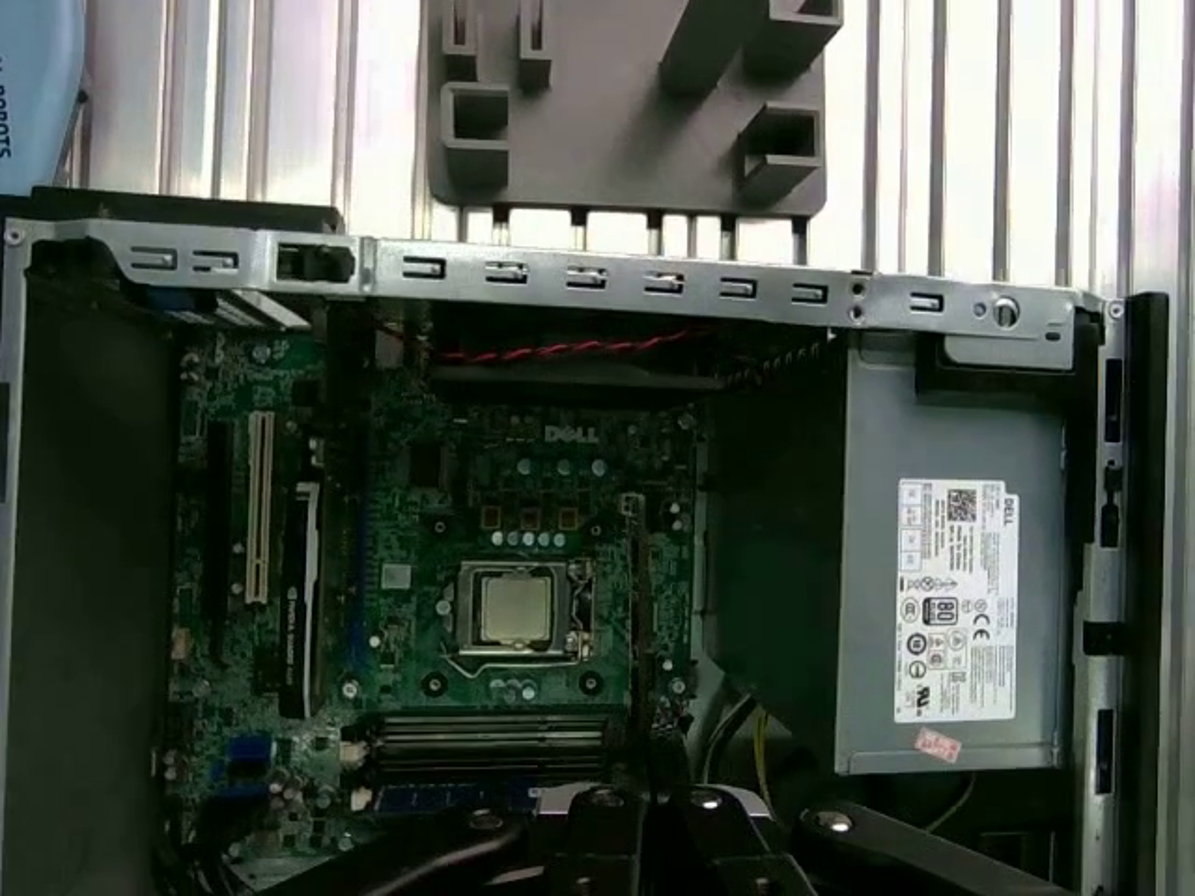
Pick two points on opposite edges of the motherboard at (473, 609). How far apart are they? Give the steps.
Real size ~ 24.1 cm
Edges: (174, 594), (689, 620)
Apparent size = sqrt((689 - 174)**2 + (620 - 594)**2) = 516 px
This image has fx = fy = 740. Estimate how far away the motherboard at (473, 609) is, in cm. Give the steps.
Depth = focal length * real size / apparent size = 740 * 24.1 / 516 = 34.6 cm
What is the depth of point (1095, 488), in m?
0.232
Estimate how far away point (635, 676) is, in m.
0.363
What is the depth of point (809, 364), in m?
0.261
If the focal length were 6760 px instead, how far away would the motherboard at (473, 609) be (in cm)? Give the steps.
Depth = focal length * real size / apparent size = 6760 * 24.1 / 516 = 315.7 cm
